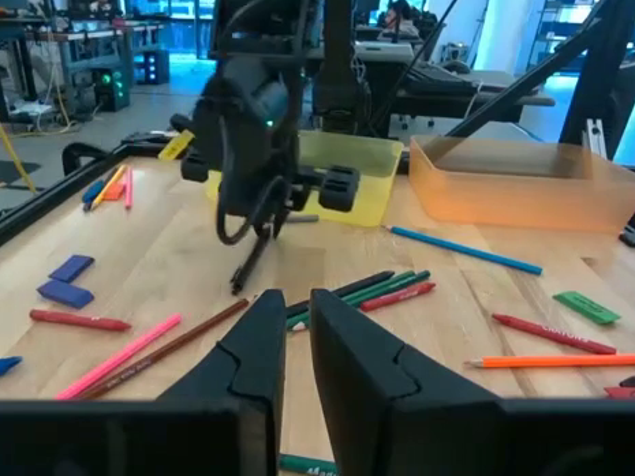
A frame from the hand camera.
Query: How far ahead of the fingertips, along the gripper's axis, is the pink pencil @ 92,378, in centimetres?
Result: 15.5 centimetres
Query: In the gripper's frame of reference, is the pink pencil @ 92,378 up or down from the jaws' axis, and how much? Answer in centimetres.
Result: 14.1 centimetres down
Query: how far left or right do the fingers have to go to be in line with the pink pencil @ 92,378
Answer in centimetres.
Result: 12.5 centimetres left
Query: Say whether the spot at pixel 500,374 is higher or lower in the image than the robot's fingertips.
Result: lower
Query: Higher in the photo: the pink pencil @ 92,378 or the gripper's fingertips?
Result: the gripper's fingertips
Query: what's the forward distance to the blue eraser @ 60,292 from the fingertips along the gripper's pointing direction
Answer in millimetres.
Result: 257 millimetres
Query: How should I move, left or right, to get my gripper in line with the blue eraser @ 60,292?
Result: left
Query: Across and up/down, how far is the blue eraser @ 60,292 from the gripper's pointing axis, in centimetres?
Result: 18.8 centimetres left and 12.8 centimetres down
